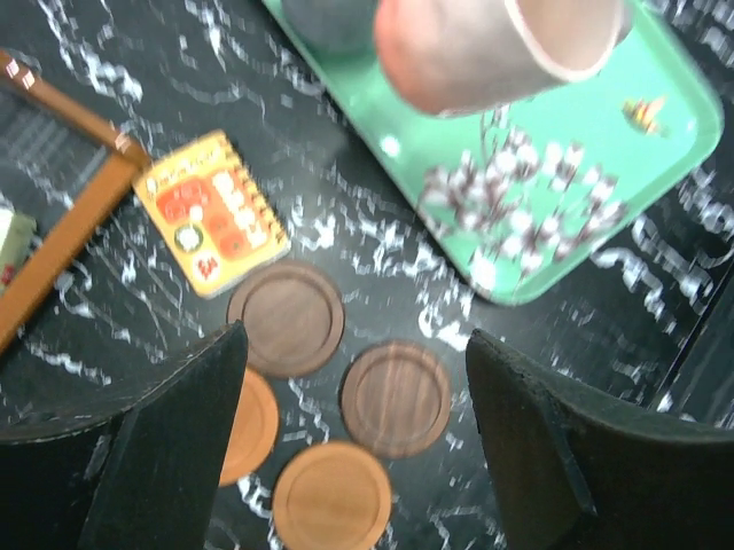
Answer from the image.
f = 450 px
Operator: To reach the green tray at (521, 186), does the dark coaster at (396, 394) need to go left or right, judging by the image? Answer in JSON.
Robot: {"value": "right"}
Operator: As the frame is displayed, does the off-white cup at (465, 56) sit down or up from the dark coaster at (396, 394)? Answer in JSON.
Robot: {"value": "up"}
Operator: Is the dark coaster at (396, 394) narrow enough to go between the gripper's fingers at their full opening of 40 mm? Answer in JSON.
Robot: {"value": false}
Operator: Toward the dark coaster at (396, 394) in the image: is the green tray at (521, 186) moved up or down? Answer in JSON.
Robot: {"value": "down"}
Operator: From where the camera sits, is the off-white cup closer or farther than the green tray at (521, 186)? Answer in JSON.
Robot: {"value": "closer"}
